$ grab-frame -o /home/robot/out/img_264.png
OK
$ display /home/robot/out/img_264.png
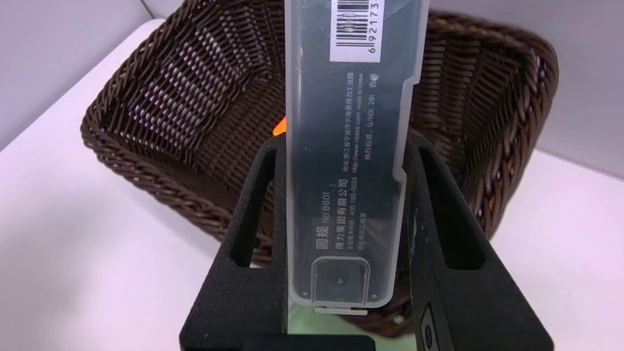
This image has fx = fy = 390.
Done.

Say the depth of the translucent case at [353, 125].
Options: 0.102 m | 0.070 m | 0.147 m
0.102 m

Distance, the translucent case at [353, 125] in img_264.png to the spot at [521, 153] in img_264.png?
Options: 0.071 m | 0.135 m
0.135 m

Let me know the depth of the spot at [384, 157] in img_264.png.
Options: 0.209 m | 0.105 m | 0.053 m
0.105 m

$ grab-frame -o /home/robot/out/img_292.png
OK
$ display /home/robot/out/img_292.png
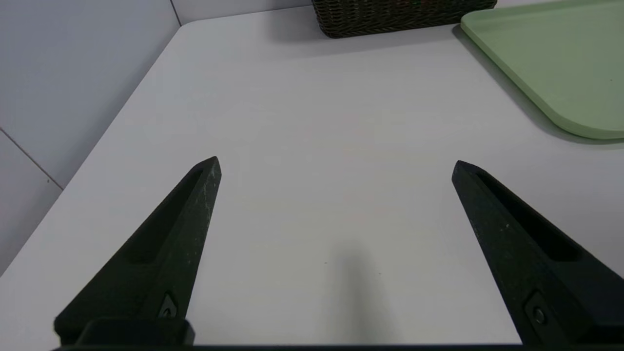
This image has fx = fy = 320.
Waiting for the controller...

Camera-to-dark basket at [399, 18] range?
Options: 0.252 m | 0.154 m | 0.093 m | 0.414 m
0.414 m

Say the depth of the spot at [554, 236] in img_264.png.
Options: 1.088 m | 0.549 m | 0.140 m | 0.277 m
0.277 m

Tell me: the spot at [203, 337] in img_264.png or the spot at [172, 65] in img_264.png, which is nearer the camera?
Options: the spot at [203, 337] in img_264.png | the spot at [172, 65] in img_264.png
the spot at [203, 337] in img_264.png

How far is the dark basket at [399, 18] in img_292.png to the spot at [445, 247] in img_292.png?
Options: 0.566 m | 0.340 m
0.340 m

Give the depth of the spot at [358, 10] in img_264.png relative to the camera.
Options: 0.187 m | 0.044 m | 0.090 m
0.090 m

